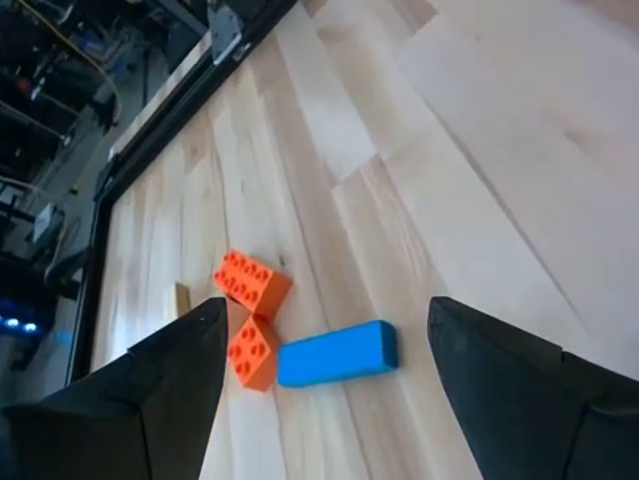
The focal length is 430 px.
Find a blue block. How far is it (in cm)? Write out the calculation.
Location: (346, 354)
Edges: (332, 332), (341, 379)
Size in the image = sqrt((341 - 332)^2 + (379 - 332)^2) = 48 px
Real size ≈ 2.6 cm
Depth = focal length * real size / size in the image = 430 * 2.6 / 48 = 23.3 cm
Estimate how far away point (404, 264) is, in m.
0.249
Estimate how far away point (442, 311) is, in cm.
9.9
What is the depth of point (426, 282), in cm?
23.5
